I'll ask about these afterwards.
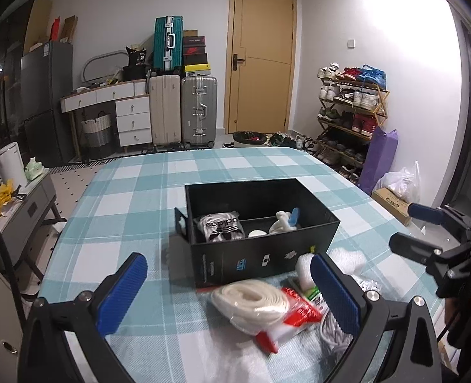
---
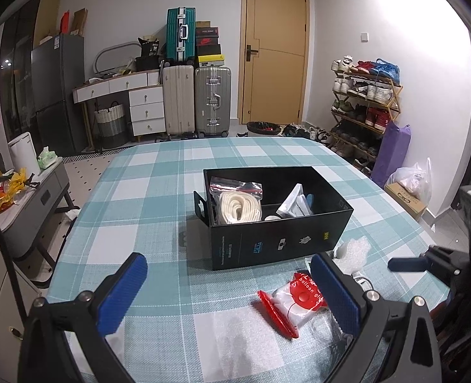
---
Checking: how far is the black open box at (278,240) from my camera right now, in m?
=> 0.21
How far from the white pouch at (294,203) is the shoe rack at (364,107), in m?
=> 1.69
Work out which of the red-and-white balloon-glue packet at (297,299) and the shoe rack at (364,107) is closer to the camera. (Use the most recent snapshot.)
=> red-and-white balloon-glue packet
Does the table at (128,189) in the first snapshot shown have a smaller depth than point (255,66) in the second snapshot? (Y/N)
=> Y.
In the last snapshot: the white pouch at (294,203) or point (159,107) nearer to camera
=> white pouch at (294,203)
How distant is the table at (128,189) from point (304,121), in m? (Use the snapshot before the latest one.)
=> 2.46
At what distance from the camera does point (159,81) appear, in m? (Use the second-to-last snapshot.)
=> 1.51
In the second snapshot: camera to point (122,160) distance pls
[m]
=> 0.47
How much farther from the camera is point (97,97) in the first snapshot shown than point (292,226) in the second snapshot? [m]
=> 1.16
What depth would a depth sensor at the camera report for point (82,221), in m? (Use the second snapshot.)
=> 0.26
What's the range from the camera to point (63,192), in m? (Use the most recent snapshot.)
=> 0.71
